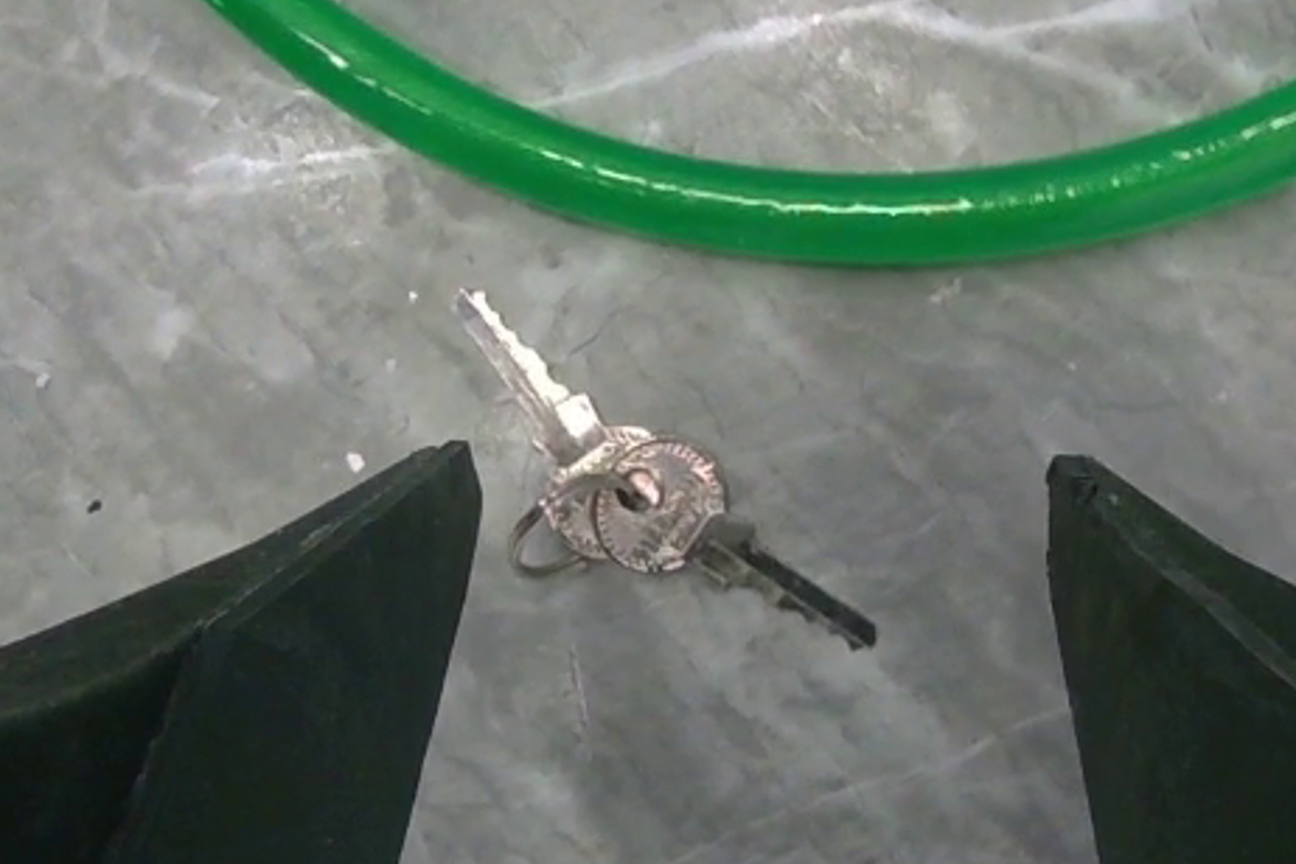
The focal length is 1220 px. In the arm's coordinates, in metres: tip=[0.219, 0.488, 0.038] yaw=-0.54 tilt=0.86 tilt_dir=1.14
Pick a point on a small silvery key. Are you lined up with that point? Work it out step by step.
Small silvery key: at (632, 509)
Where the gripper would land, going straight down: (779, 456)
Gap right in the image: about -0.021 m
Gap up in the image: about -0.008 m
Image right, in the arm's axes = (cos(yaw), sin(yaw)) = (cos(-0.54), sin(-0.54)) = (0.858, -0.514)
Image up, in the arm's axes = (-sin(yaw), cos(yaw)) = (0.514, 0.858)
Move = gap right * image right + gap up * image up = -0.021 * (0.858, -0.514) + (-0.008) * (0.514, 0.858) = (-0.022, 0.004) m
Target = tip + move = (0.219, 0.488) + (-0.022, 0.004) = (0.197, 0.492) m
Distance to move = sqrt((-0.022)^2 + 0.004^2) = 0.022 m
Lined up (within 0.02 m)? 0.022 >= 0.02, so no
